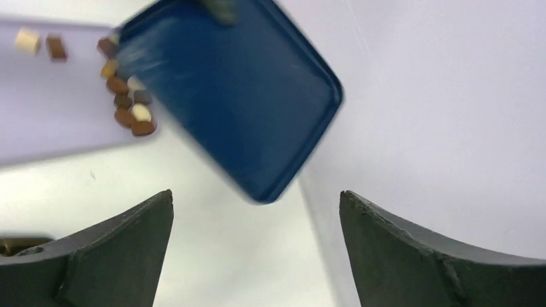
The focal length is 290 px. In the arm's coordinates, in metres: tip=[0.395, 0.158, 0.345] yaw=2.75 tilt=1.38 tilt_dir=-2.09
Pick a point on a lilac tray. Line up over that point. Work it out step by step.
Lilac tray: pixel (43, 111)
Going straight down, the gripper lands at: (129, 264)
Error right in the image ≈ -0.151 m
Error up in the image ≈ 0.195 m
Image right, in the arm's axes = (cos(yaw), sin(yaw)) = (cos(2.75), sin(2.75)) = (-0.924, 0.382)
Image up, in the arm's axes = (-sin(yaw), cos(yaw)) = (-0.382, -0.924)
Move = error right * image right + error up * image up = -0.151 * (-0.924, 0.382) + 0.195 * (-0.382, -0.924) = (0.065, -0.238) m
Goal = tip + move = (0.395, 0.158) + (0.065, -0.238) = (0.460, -0.080) m
Distance to move = sqrt(0.065^2 + (-0.238)^2) = 0.247 m
Lined up before the move (within 0.02 m)? 0.247 >= 0.02, so no
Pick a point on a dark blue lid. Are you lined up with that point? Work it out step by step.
Dark blue lid: pixel (244, 82)
Going straight down, the gripper lands at: (129, 264)
Error right in the image ≈ 0.029 m
Error up in the image ≈ 0.137 m
Image right, in the arm's axes = (cos(yaw), sin(yaw)) = (cos(2.75), sin(2.75)) = (-0.924, 0.382)
Image up, in the arm's axes = (-sin(yaw), cos(yaw)) = (-0.382, -0.924)
Move = error right * image right + error up * image up = 0.029 * (-0.924, 0.382) + 0.137 * (-0.382, -0.924) = (-0.079, -0.116) m
Goal = tip + move = (0.395, 0.158) + (-0.079, -0.116) = (0.316, 0.042) m
Distance to move = sqrt((-0.079)^2 + (-0.116)^2) = 0.140 m
Lined up (within 0.02 m)? 0.140 >= 0.02, so no
